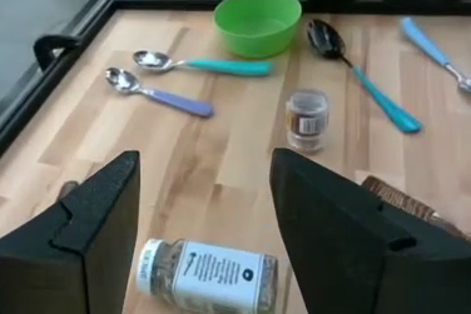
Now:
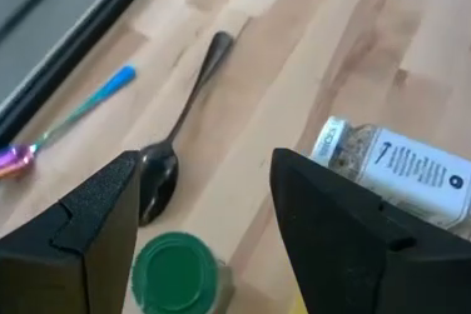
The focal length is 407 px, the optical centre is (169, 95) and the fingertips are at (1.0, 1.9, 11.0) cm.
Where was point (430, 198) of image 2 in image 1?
[228, 295]
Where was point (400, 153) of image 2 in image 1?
[203, 260]
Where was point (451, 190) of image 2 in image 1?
[244, 283]
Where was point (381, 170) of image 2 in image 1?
[188, 280]
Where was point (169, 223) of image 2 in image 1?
out of view
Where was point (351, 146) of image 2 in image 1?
[167, 263]
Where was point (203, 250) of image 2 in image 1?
out of view
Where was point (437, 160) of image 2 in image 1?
[232, 259]
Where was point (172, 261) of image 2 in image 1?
out of view
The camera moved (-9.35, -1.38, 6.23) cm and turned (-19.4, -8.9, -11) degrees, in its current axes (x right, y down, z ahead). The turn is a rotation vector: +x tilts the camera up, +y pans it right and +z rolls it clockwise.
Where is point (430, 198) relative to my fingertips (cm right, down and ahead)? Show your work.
Same point in image 1: (228, 295)
Lens distortion: small
Without the rotation = (228, 295) rotated by (19.4, 8.9, 11) degrees = (261, 159)
Shift in x = 261 - 430 = -169 px
Pixels from centre = 261 - 169 = 92 px
Depth = (focal length × move right - pixels from centre × move ahead) / shift = (407 × (-9.35) - 92 × 6.23) / (-169) = (-3805.45 - 573.16) / (-169) = -4378.61 / (-169) = 25.9 cm
Right of the camera ≈ 16.8 cm
Down from the camera ≈ 6.6 cm
Offset = (right, down, depth) - fingertips = (16.8, 6.6, 25.9) - (1.0, 1.9, 11.0) = (15.8, 4.7, 14.9) cm
Is that point where the fingertips would close? no
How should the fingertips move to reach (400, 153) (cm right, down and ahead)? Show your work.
Same point in image 1: (203, 260)
Lens distortion: small
Without the rotation = (203, 260) rotated by (19.4, 8.9, 11) degrees = (245, 125)
Shift in x = 245 - 400 = -155 px
Pixels from centre = 245 - 169 = 76 px
Depth = (focal length × move right - pixels from centre × move ahead) / shift = (407 × (-9.35) - 76 × 6.23) / (-155) = (-3805.45 - 473.48) / (-155) = -4278.93 / (-155) = 27.6 cm
Right of the camera ≈ 15.8 cm
Down from the camera ≈ 4.0 cm
Offset = (right, down, depth) - fingertips = (15.8, 4.0, 27.6) - (1.0, 1.9, 11.0) = (14.8, 2.1, 16.6) cm
Is that point where the fingertips would close? no
